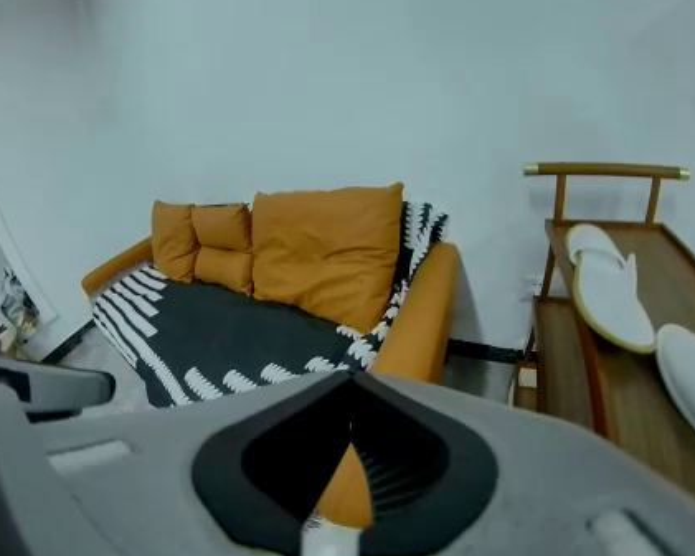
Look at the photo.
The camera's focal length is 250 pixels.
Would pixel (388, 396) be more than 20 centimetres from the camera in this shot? No
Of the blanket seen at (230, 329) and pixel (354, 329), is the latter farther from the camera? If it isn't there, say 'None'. No
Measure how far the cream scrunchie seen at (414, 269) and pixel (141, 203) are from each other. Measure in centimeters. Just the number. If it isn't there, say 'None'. None
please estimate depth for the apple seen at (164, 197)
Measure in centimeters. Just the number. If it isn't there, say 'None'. None
